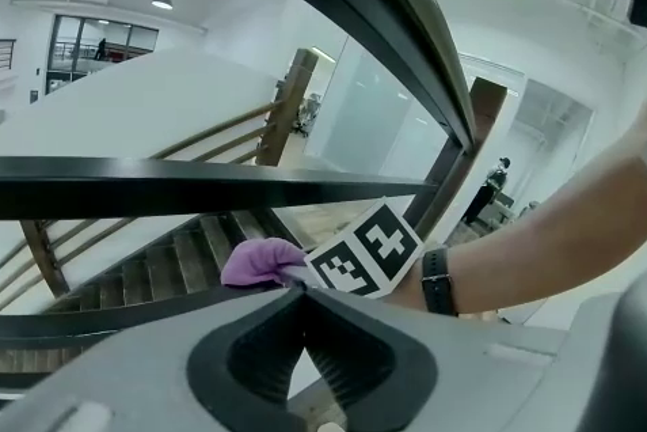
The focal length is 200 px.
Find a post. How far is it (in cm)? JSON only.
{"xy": [289, 98], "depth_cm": 160.0}
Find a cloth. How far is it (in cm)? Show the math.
Pixel: (252, 262)
Opposite edges: (262, 239), (263, 282)
Size in pixels = sqrt((263 - 262)^2 + (282 - 239)^2) = 43 px
Real size ≈ 6.3 cm
Depth = focal length * real size / size in pixels = 200 * 6.3 / 43 = 29.3 cm
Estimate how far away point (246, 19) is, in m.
2.801
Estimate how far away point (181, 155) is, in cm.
141.6
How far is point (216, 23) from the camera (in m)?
4.080
